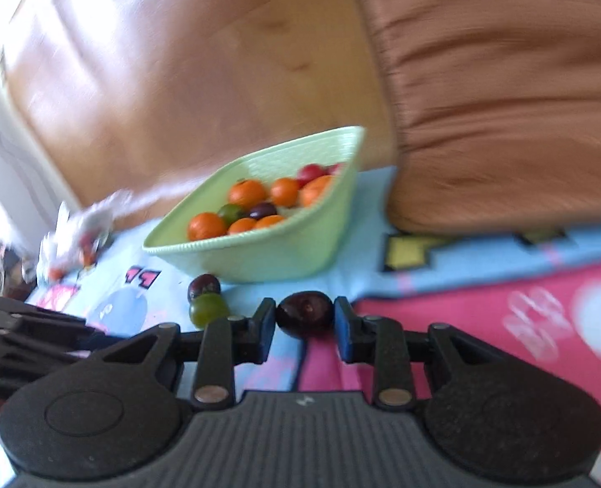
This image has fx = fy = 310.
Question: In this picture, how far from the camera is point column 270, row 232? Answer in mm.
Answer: Approx. 165 mm

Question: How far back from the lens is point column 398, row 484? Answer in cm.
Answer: Approx. 3.5 cm

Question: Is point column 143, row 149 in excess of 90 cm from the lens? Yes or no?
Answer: No

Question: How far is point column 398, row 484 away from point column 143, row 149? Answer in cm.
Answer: Approx. 51.6 cm

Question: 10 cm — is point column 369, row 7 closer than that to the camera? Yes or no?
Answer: No

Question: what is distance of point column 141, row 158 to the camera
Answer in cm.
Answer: Approx. 45.2 cm

